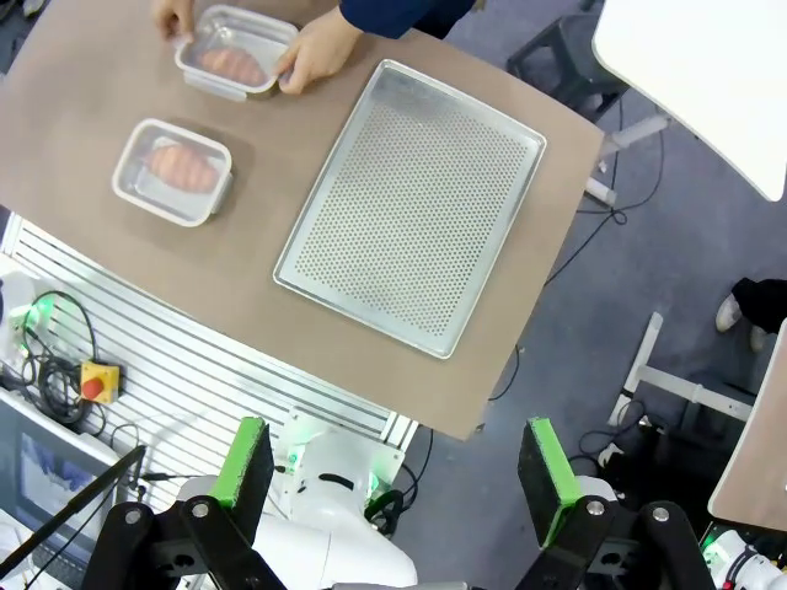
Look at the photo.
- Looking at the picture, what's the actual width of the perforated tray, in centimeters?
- 30.8 centimeters.
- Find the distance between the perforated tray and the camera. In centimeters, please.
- 68.8 centimeters.
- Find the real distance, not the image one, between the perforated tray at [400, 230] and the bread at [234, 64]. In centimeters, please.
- 38.3 centimeters.
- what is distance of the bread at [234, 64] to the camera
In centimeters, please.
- 60.7 centimeters.
